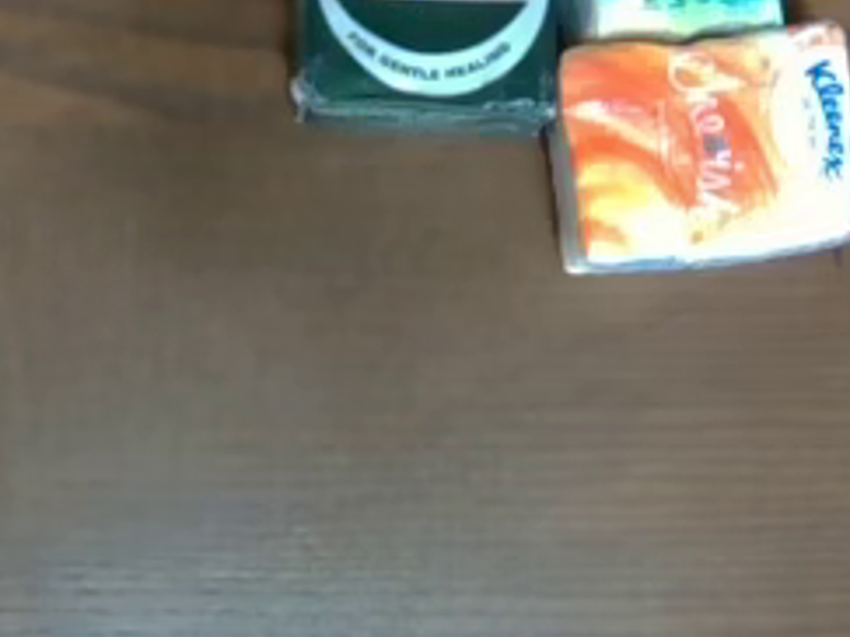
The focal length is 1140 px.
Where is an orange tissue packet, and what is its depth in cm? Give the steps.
Position in the image: (708, 127)
Edges: (695, 45), (716, 264)
Size in pixels = sqrt((716 - 695)^2 + (264 - 45)^2) = 220 px
Actual size: about 5.3 cm
Depth = focal length * actual size / size in pixels = 1140 * 5.3 / 220 = 27.5 cm
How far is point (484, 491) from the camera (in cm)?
29.9
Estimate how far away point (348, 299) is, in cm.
29.3
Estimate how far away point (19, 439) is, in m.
0.28
